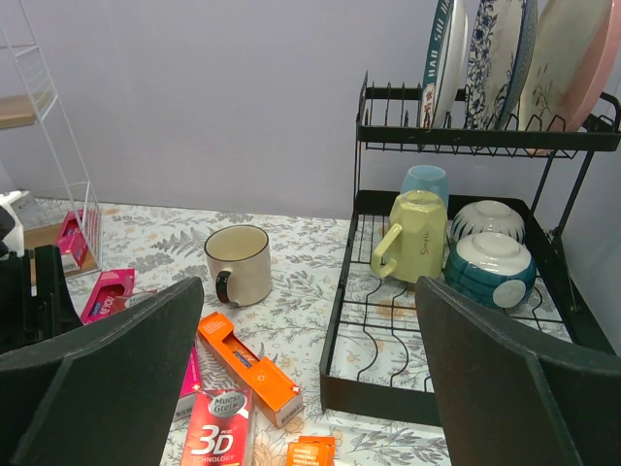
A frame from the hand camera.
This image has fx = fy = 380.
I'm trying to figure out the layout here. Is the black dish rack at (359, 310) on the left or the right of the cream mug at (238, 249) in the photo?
Right
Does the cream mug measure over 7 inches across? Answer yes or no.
No
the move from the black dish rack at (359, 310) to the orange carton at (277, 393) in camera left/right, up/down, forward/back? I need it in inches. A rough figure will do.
Left by 4 inches / down by 2 inches / back by 5 inches
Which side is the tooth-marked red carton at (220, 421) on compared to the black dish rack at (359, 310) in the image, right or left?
Left
